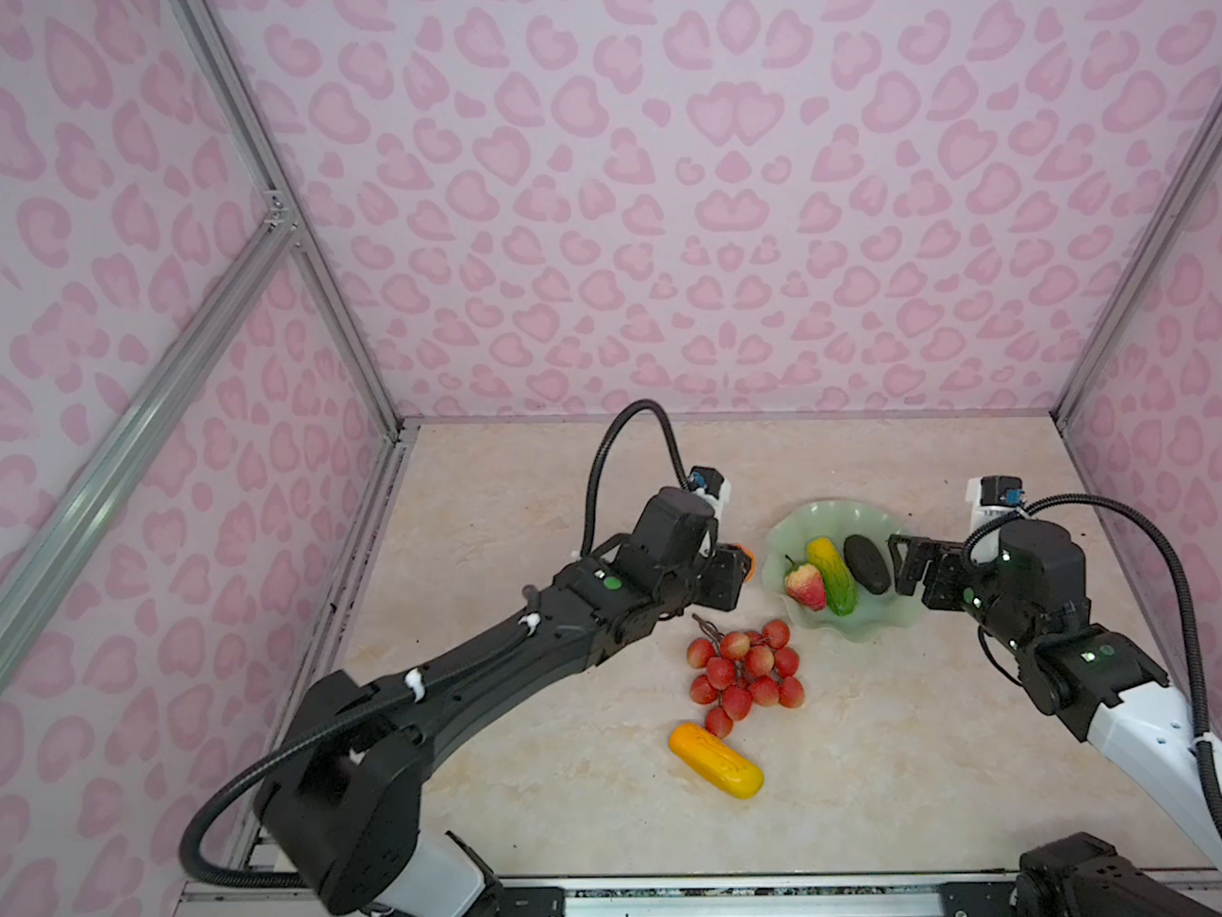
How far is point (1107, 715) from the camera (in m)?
0.532
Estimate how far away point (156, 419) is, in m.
0.701
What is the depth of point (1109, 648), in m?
0.572
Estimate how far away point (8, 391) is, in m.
0.592
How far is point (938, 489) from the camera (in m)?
1.138
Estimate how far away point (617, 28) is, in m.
0.821
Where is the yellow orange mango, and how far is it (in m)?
(715, 758), 0.829 m
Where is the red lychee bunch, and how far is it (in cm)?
(737, 672), 89.6 cm
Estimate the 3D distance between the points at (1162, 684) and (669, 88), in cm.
81.6
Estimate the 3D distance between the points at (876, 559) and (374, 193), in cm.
85.5
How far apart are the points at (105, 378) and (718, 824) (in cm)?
79.5
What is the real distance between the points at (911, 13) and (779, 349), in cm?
49.1
